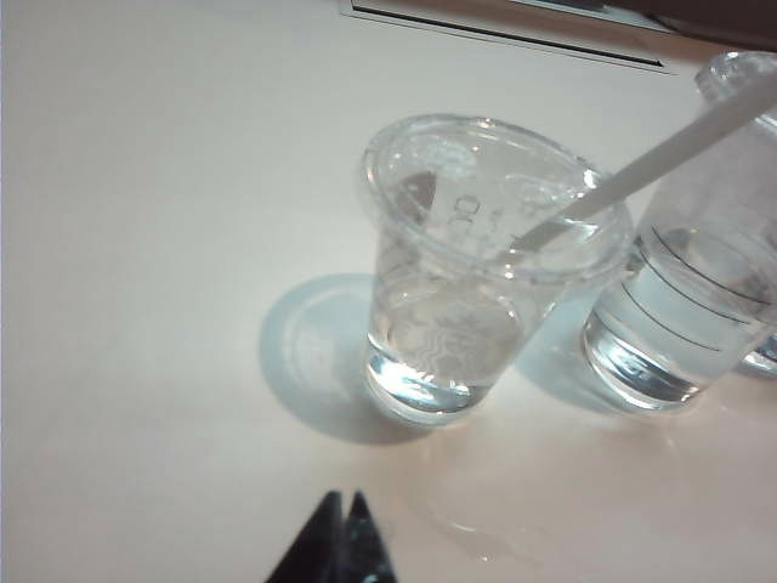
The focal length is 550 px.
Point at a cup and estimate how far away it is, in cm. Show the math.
Position in the image: (457, 185)
Endpoints: (495, 121), (498, 378)
Size in pixels = sqrt((498 - 495)**2 + (378 - 121)**2) = 257 px
Real size ~ 10.2 cm
Distance = focal length * real size / size in pixels = 550 * 10.2 / 257 = 21.8 cm
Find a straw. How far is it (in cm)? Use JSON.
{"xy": [756, 97], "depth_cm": 14.7}
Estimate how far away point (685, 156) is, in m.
0.163
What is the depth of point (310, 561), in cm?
7.8
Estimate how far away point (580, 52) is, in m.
0.643
